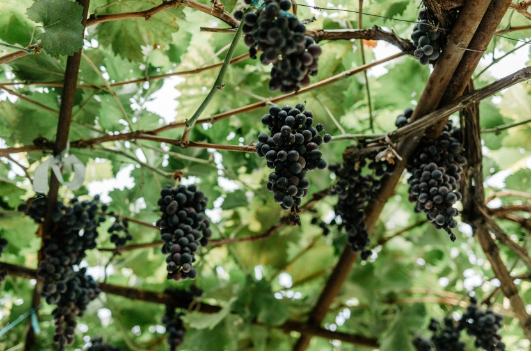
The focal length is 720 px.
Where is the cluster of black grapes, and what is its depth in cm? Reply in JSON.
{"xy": [67, 260], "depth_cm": 122.9}
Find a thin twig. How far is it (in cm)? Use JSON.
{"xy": [215, 85], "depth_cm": 96.2}
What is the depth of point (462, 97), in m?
1.094
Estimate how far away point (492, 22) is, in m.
1.040
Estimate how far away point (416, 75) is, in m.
1.372
